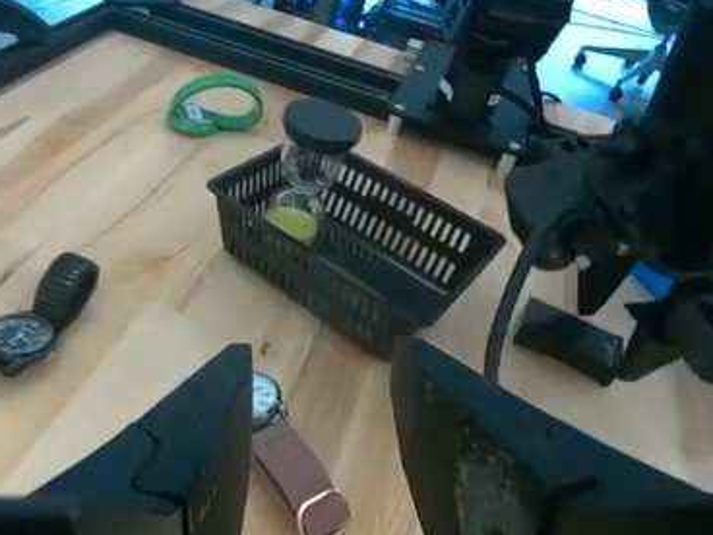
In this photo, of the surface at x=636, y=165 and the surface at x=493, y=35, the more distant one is the surface at x=493, y=35.
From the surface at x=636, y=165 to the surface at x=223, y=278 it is 23.3 centimetres.
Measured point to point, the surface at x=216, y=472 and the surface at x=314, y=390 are 27.8 centimetres apart.
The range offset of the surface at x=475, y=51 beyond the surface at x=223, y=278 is 16.9 centimetres.
